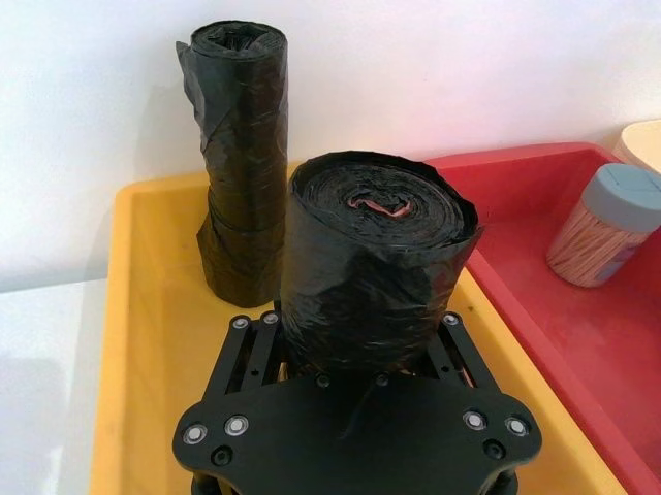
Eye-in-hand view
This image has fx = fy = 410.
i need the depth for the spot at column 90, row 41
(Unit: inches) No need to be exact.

8 in.

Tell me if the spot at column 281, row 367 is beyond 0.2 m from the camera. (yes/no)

No.

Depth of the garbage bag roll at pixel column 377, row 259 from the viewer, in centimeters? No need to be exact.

9 cm.

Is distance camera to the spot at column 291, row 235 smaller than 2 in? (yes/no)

No.

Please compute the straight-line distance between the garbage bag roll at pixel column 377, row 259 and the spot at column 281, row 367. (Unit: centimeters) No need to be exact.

7 cm.

